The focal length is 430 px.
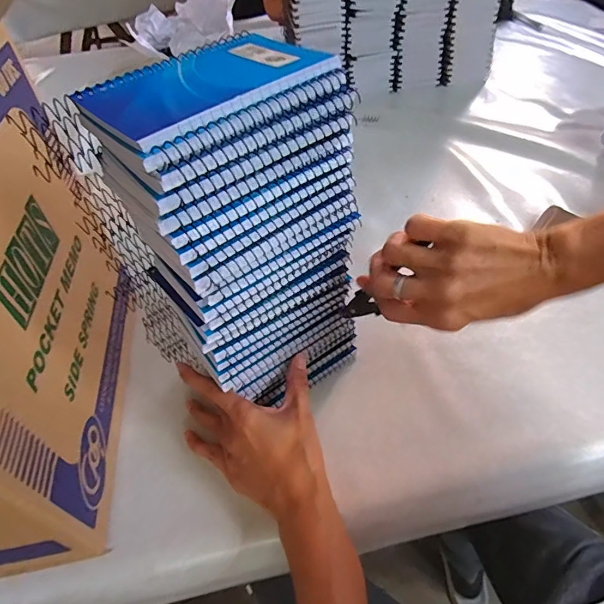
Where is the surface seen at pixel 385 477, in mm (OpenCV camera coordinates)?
(70, 146, 357)

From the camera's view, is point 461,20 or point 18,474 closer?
point 18,474

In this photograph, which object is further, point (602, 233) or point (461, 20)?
point (461, 20)

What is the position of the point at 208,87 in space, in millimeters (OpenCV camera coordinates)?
(-50, -115, 230)

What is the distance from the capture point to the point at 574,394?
1.315 feet

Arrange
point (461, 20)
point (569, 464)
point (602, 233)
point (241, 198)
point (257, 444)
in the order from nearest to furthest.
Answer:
point (241, 198), point (602, 233), point (257, 444), point (569, 464), point (461, 20)

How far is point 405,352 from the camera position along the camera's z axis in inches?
17.11

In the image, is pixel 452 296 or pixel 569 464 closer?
pixel 452 296

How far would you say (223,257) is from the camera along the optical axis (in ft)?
0.822

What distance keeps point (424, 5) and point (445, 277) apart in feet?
2.383

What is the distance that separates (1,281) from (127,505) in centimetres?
20.4

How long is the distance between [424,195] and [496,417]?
370 mm

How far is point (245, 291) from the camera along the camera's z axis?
291 millimetres

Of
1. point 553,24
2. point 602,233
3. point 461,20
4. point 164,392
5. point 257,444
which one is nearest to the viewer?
point 602,233

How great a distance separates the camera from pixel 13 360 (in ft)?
0.869

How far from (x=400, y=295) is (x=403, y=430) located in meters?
0.149

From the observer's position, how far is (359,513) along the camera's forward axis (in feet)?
1.131

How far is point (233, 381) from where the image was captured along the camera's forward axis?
350mm

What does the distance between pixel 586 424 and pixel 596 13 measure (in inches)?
49.23

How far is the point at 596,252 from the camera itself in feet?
0.899

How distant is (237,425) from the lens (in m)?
0.339

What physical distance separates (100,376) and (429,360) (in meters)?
0.310

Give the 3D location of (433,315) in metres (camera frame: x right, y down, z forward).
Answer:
(0.091, 0.010, 0.295)
